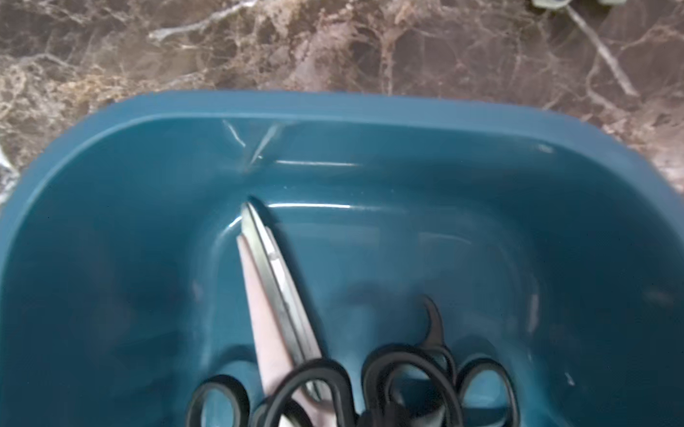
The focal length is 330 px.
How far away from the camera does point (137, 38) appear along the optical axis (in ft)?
0.512

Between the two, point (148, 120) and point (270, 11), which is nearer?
point (148, 120)

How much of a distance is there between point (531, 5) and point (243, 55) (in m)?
0.117

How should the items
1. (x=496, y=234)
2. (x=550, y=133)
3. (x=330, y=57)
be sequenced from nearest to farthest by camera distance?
(x=550, y=133), (x=496, y=234), (x=330, y=57)

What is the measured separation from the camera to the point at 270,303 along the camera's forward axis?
0.127m

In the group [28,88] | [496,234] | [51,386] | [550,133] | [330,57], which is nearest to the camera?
[550,133]

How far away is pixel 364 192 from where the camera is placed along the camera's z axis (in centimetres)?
12.7

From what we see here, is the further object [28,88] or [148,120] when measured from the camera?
[28,88]

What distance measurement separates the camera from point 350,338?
0.422 ft

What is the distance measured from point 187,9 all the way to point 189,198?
8.4 centimetres

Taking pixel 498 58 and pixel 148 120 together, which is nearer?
pixel 148 120

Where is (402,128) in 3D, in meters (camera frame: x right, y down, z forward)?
(0.013, -0.016, 0.068)

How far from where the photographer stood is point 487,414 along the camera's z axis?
11.8cm

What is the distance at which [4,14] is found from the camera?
6.61 inches

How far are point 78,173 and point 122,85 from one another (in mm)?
90

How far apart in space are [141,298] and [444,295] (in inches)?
4.24

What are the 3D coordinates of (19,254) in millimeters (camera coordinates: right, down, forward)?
(-74, 9, 83)

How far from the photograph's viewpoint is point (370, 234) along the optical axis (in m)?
0.129

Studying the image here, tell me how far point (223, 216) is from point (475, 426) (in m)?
0.126

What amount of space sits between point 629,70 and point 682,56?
1.9cm

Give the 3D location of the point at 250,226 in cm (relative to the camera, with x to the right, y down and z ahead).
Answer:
(-3.5, 0.5, 13.1)

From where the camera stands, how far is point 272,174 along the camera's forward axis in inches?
4.68

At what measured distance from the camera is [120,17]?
0.518 ft
